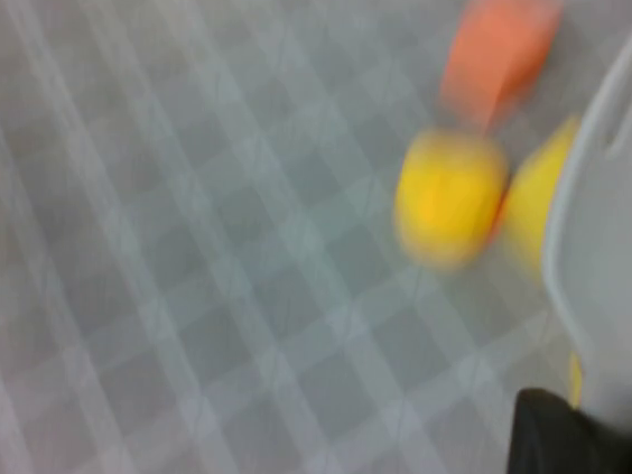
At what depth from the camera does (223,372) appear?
330 millimetres

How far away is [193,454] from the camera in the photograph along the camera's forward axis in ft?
1.026

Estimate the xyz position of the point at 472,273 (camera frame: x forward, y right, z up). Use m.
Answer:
(0.343, 0.079, -0.019)

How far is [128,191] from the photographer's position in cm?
38.2

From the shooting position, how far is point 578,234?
12.9cm

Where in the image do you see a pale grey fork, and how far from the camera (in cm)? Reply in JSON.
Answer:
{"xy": [628, 256], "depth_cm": 12.8}

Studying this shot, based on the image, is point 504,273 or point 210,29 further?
point 210,29

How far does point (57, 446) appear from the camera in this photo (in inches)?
12.50

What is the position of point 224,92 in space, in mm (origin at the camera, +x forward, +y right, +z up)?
(407, -54, 86)

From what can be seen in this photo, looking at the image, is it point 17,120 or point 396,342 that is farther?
point 17,120

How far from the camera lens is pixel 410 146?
0.381 meters

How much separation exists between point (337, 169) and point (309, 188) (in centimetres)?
2.0

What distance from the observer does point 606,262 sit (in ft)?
0.419

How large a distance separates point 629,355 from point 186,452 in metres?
0.236

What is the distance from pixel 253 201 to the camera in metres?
0.374

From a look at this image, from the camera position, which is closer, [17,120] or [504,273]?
[504,273]

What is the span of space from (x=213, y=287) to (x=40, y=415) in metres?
0.101

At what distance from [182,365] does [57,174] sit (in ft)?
0.454
